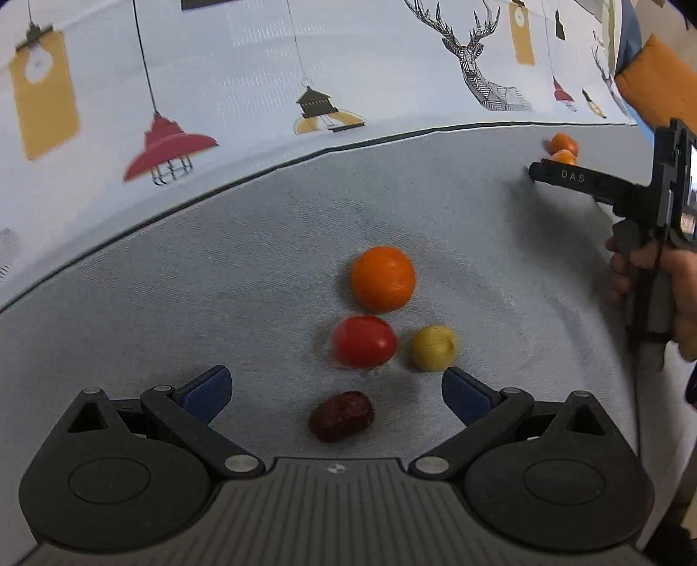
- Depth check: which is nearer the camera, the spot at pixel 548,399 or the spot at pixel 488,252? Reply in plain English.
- Looks like the spot at pixel 548,399.
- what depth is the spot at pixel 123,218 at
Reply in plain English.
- Looks like 18.4 cm.
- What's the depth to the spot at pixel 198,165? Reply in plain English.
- Maybe 21.2 cm.
